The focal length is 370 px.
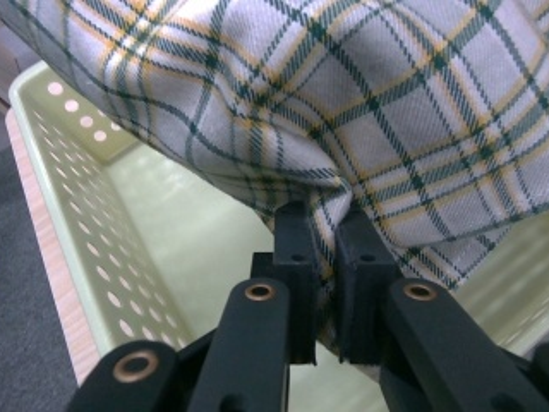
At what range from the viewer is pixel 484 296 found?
0.602ft

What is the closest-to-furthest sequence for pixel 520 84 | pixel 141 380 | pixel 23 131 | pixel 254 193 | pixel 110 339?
1. pixel 141 380
2. pixel 520 84
3. pixel 254 193
4. pixel 110 339
5. pixel 23 131

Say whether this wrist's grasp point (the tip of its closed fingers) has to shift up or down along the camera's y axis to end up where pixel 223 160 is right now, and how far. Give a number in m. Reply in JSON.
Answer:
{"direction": "up", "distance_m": 0.018}

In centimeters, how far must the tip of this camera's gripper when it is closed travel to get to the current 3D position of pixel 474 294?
12.0

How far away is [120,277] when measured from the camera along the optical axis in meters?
0.182

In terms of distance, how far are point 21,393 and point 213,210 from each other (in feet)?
3.352

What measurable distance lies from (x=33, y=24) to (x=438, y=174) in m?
0.100

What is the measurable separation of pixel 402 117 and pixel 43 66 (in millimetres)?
251

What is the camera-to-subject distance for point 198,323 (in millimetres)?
216

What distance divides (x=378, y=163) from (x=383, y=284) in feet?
0.089

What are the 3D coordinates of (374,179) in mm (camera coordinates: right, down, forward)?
(23, -6, 86)

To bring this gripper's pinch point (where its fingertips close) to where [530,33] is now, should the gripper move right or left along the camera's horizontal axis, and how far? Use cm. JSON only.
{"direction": "right", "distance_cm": 3.6}

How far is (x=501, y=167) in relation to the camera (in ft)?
0.249

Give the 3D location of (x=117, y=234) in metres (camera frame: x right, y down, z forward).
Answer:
(-0.091, 0.016, 0.220)

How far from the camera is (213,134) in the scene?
0.083m

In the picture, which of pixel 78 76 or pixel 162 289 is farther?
pixel 162 289

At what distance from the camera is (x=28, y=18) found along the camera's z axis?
89mm

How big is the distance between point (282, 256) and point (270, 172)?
0.81 inches

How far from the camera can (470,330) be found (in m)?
0.056

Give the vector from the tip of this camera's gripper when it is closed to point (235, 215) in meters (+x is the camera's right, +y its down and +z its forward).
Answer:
(-0.039, -0.001, 0.135)

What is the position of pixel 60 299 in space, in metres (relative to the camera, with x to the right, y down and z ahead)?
(-0.141, 0.062, 0.249)

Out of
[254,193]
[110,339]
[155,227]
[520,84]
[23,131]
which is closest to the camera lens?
[520,84]

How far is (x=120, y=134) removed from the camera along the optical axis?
29.4cm

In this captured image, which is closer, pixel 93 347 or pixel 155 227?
pixel 93 347

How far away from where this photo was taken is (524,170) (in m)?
0.075

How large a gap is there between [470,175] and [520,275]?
141mm

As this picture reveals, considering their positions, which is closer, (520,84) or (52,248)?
(520,84)
